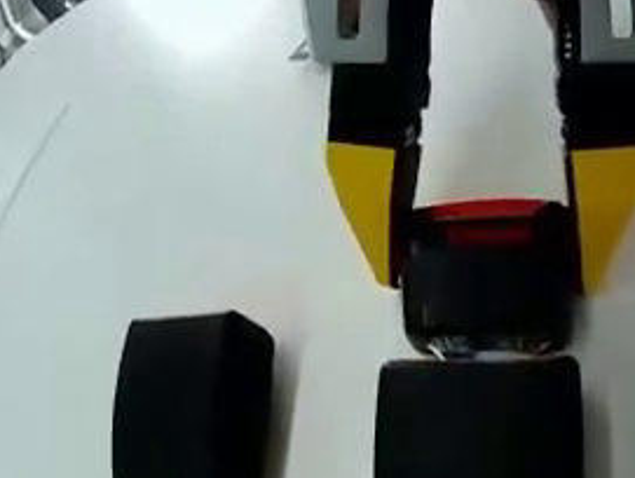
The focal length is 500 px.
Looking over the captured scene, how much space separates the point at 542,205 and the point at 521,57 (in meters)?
0.113

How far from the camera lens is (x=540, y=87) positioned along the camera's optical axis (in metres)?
0.191

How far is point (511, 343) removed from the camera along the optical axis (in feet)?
0.412

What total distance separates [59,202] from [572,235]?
11.84 inches

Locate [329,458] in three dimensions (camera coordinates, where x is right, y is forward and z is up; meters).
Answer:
(0.001, 0.139, -0.065)

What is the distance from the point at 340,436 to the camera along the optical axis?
0.142m

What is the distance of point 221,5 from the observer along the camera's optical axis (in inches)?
14.72

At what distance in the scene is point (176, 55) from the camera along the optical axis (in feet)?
1.137

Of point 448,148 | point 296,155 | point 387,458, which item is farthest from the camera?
point 296,155

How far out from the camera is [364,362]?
0.499 ft

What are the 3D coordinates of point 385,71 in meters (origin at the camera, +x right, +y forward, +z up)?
(0.017, 0.133, 0.047)

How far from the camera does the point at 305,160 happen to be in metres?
0.216

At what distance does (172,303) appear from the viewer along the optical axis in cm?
20.2

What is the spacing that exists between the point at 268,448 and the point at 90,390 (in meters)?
0.099

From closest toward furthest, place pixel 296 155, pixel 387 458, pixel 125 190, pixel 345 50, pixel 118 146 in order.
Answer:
pixel 387 458 < pixel 345 50 < pixel 296 155 < pixel 125 190 < pixel 118 146

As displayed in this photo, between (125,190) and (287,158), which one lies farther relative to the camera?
(125,190)

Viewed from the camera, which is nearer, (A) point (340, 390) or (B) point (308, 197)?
(A) point (340, 390)

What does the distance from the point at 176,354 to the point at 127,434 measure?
30mm

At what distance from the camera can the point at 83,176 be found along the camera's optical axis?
0.987 feet

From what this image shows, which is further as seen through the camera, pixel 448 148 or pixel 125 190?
pixel 125 190

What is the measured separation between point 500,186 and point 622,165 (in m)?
0.061

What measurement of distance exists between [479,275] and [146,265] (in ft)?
0.508

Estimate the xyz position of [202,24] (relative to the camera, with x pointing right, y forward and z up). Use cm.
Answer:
(-10.0, 36.3, 16.8)
